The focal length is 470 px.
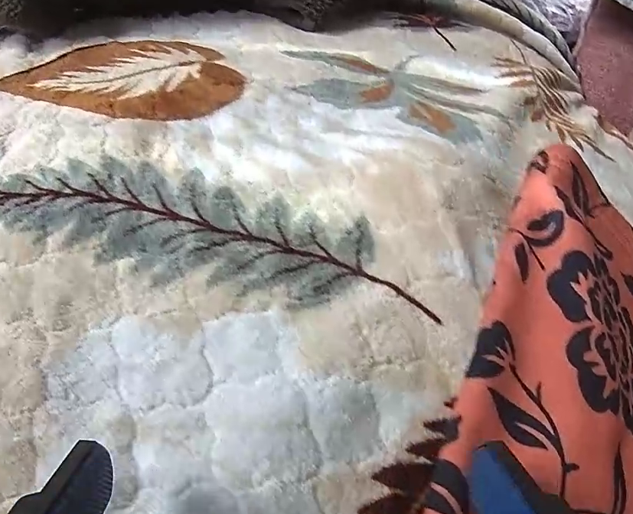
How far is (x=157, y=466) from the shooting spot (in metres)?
0.125

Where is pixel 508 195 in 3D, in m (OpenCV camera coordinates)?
(0.113, -0.038, 0.259)

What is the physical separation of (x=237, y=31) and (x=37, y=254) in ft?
0.837

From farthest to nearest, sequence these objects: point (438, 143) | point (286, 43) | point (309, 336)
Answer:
point (286, 43) → point (438, 143) → point (309, 336)

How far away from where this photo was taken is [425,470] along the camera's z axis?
0.471ft

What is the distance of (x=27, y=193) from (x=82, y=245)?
4.6cm

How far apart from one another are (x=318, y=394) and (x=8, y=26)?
0.318 metres

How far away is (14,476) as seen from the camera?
0.109m

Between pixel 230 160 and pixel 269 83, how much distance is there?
8.4cm

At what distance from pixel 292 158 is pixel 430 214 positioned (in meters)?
0.074

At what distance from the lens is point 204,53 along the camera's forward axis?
0.983ft

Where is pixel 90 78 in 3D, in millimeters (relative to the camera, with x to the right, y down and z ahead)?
(-139, -117, 258)

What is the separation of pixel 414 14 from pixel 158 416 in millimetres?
450

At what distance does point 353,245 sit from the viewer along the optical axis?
0.202m

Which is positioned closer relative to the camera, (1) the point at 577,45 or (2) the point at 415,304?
(2) the point at 415,304

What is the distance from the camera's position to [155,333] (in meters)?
0.155

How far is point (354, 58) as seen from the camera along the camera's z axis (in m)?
0.336

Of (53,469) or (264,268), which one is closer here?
(53,469)

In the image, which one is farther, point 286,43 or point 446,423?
point 286,43

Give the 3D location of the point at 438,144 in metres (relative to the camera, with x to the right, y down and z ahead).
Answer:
(0.066, -0.062, 0.243)

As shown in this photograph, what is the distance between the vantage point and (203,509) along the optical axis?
120 millimetres

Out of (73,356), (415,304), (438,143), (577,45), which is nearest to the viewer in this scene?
(73,356)

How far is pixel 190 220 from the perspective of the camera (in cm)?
19.3
